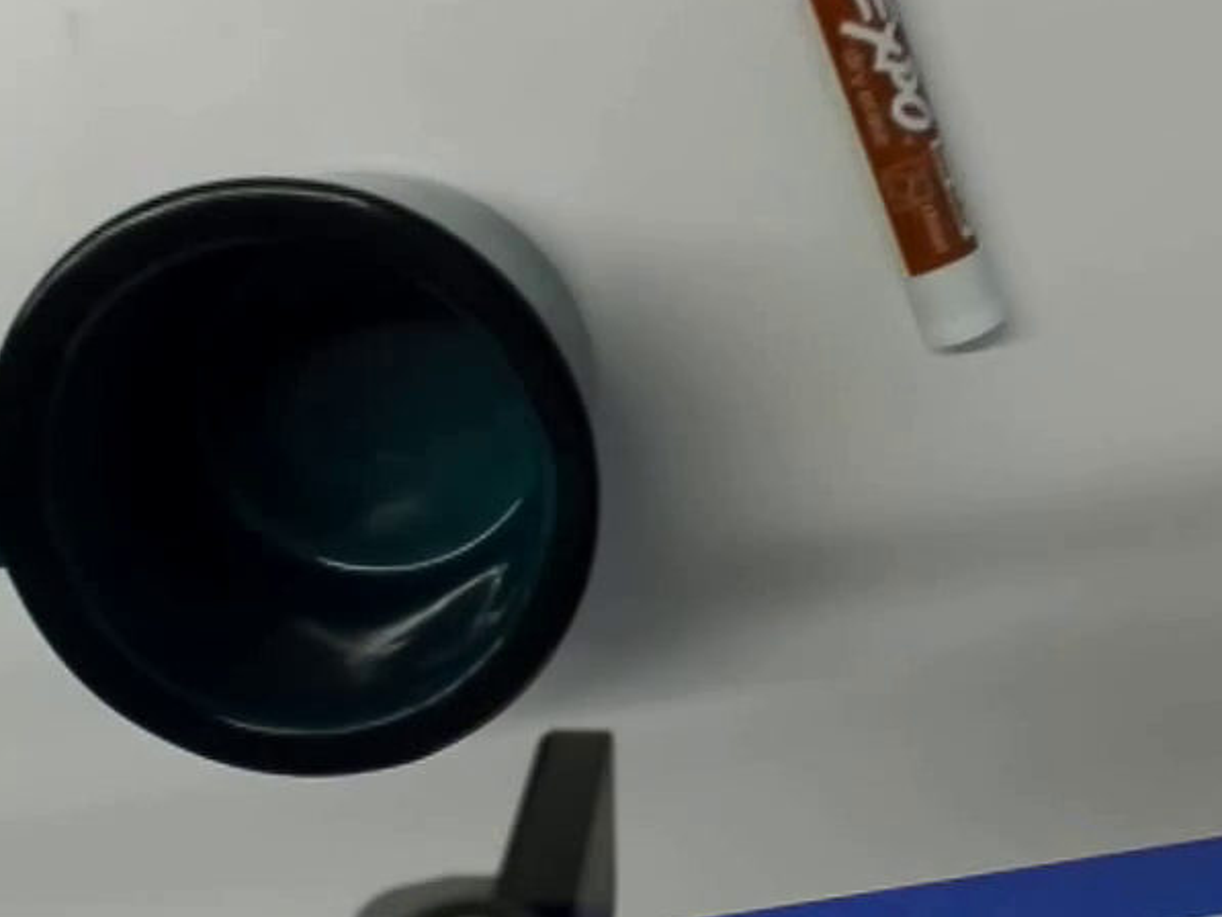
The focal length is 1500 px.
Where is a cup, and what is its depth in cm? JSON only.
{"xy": [260, 465], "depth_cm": 33.3}
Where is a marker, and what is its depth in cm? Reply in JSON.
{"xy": [952, 291], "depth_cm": 33.5}
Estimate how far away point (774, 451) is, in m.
0.351
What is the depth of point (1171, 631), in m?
0.373
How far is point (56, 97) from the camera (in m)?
0.315
